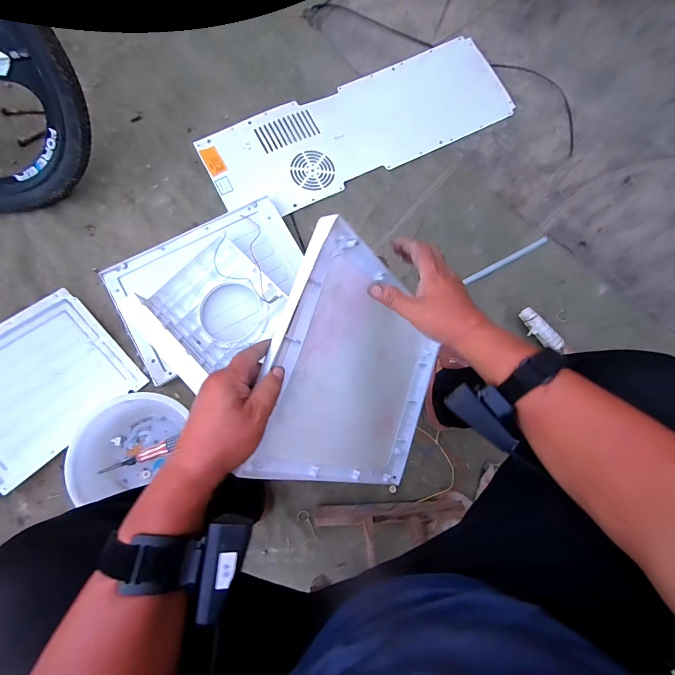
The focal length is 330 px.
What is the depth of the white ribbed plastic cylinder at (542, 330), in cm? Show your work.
Opposite edges: (520, 311), (563, 353)
True size: about 14.3 cm
Size in the image = sqrt((563 - 520)^2 + (353 - 311)^2) = 60 px
Distance from the camera = focal length * true size / size in the image = 330 * 14.3 / 60 = 78.7 cm
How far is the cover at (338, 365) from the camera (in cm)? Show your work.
Opposite edges: (338, 214), (262, 479)
True size: about 40.5 cm
Size in the image = sqrt((338 - 262)^2 + (479 - 214)^2) = 276 px
Distance from the camera = focal length * true size / size in the image = 330 * 40.5 / 276 = 48.4 cm
